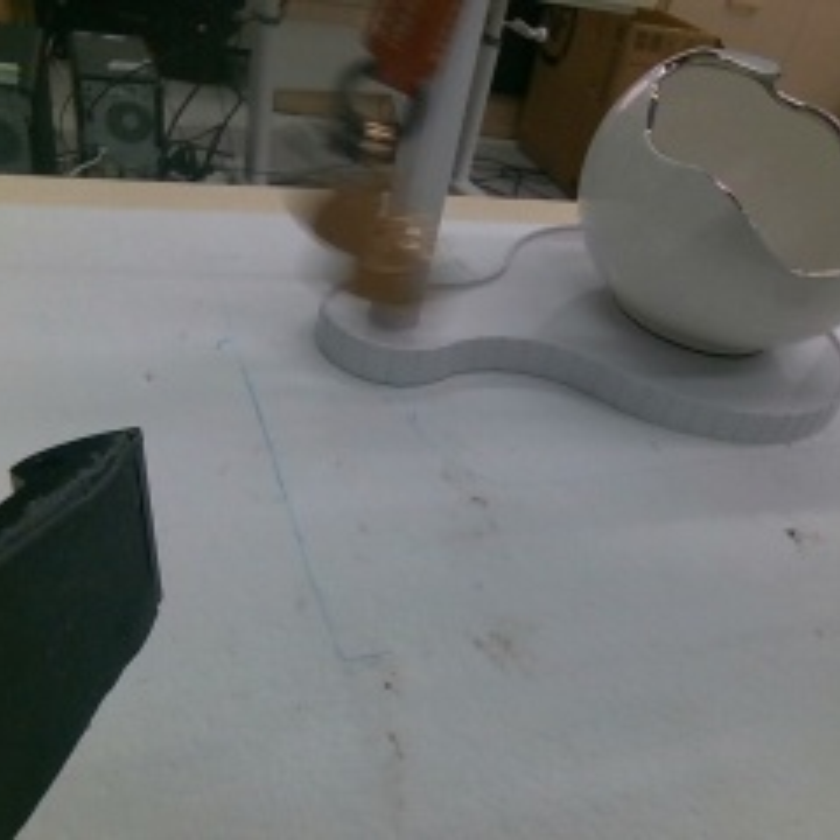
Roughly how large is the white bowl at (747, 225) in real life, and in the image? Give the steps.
Physical size ≈ 12.5 cm
Opposite edges: (617, 103), (838, 323)
Apparent size = √((838 − 617)² + (323 − 103)²) = 312 px
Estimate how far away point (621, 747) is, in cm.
19.0
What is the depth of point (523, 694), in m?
0.20
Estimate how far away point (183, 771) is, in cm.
16.4
